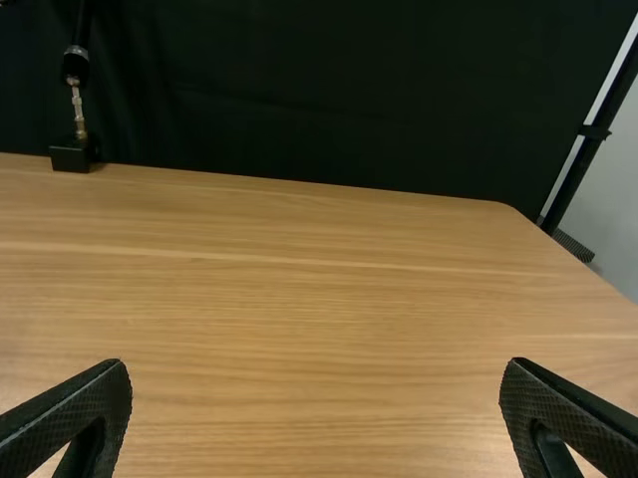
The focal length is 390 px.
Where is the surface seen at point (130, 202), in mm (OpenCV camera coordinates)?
(-226, -47, 477)

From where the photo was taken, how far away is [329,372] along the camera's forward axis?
0.972 ft

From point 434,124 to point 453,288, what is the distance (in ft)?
1.217

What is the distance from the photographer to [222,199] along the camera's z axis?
1.713 feet

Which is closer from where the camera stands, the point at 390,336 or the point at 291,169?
the point at 390,336

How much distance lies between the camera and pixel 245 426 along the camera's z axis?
249mm

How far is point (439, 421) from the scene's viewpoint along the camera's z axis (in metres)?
0.274

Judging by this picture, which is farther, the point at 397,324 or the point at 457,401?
the point at 397,324

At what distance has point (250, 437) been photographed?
0.795 feet

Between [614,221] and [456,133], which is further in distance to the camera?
[614,221]

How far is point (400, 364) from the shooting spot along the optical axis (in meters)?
0.314

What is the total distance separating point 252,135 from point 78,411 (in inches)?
24.97

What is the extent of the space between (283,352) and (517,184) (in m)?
0.648

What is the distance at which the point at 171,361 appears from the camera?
28.3 centimetres

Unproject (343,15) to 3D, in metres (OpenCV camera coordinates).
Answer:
(0.047, -0.346, 0.589)

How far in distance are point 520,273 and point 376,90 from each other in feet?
1.222

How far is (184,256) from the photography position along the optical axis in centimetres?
40.0

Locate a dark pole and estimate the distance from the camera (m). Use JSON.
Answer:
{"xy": [583, 150], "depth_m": 0.786}
